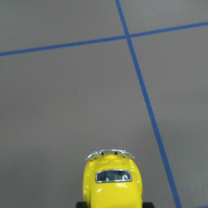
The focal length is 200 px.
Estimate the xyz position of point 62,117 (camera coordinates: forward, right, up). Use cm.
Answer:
(41.1, -8.7, -2.8)

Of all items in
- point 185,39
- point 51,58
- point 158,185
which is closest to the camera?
point 158,185

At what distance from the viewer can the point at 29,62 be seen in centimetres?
45.1

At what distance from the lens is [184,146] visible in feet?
1.314

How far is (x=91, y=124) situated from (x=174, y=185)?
193 millimetres

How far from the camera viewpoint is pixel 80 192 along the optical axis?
0.364 meters

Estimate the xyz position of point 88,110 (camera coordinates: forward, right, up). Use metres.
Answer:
(0.418, -0.033, -0.014)

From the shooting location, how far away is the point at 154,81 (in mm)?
446

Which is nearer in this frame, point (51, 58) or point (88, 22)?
point (51, 58)

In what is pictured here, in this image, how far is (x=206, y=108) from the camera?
42.9 centimetres

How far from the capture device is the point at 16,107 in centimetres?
41.4

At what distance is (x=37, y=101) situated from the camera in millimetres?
421

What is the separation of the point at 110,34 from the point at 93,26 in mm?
46

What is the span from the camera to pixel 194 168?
1.269ft

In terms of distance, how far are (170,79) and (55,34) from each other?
11.39 inches

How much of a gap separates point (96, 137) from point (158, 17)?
0.342 metres

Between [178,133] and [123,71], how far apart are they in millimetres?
175

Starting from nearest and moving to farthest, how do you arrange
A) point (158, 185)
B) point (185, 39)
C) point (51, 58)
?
point (158, 185), point (51, 58), point (185, 39)

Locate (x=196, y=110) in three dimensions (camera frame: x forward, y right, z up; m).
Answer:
(0.427, 0.194, -0.013)

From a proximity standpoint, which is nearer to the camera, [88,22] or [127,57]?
[127,57]

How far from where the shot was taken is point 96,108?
0.421 metres

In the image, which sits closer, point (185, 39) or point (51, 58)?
point (51, 58)

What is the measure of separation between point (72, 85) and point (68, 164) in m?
0.167
